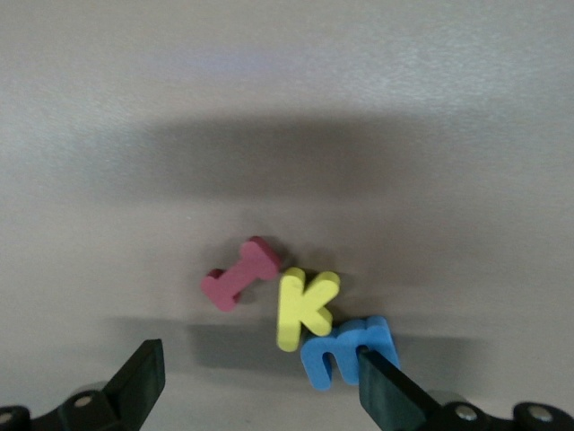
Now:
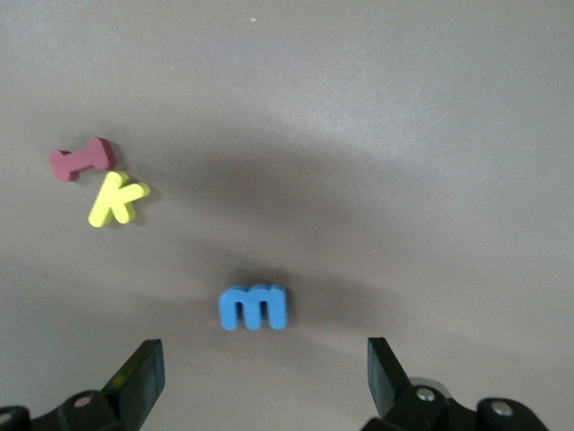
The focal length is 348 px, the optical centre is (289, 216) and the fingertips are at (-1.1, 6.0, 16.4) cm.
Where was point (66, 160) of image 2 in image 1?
[223, 283]
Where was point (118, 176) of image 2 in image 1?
[296, 278]
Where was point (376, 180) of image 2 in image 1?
out of view
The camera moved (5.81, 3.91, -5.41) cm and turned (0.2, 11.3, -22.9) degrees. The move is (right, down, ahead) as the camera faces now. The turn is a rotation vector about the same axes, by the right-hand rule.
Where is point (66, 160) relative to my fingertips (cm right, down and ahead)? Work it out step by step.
In image 1: (223, 283)
Lens distortion: small
Without the rotation = (223, 283) rotated by (-0.2, -11.3, 22.9) degrees = (127, 241)
Disparity in y = 241 − 160 = 81 px
Pixels from centre = 241 − 216 = 25 px
Depth = (focal length × move down − pixels from centre × move ahead) ÷ disparity = (348 × 3.91 − 25 × (-5.41)) ÷ 81 = (1360.68 − (-135.25)) ÷ 81 = 1495.93 ÷ 81 = 18.5 cm
Right of the camera = (x − centre x) × depth ÷ focal length = (66 − 289) × 18.5 ÷ 348 = -11.9 cm
Down from the camera = (y − centre y) × depth ÷ focal length = (160 − 216) × 18.5 ÷ 348 = -3.0 cm
Offset = (right, down, depth) − fingertips = (-11.9, -3.0, 18.5) − (-1.1, 6.0, 16.4) = (-10.8, -9.0, 2.1) cm
Between the fingers? no
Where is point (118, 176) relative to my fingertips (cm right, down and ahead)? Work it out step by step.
In image 1: (296, 278)
Lens distortion: small
Without the rotation = (296, 278) rotated by (-0.2, -11.3, 22.9) degrees = (203, 265)
Disparity in y = 265 − 176 = 89 px
Pixels from centre = 265 − 216 = 49 px
Depth = (focal length × move down − pixels from centre × move ahead) ÷ disparity = (348 × 3.91 − 49 × (-5.41)) ÷ 89 = (1360.68 − (-265.09)) ÷ 89 = 1625.77 ÷ 89 = 18.3 cm
Right of the camera = (x − centre x) × depth ÷ focal length = (118 − 289) × 18.3 ÷ 348 = -9.0 cm
Down from the camera = (y − centre y) × depth ÷ focal length = (176 − 216) × 18.3 ÷ 348 = -2.1 cm
Offset = (right, down, depth) − fingertips = (-9.0, -2.1, 18.3) − (-1.1, 6.0, 16.4) = (-7.9, -8.1, 1.9) cm
Between the fingers? no
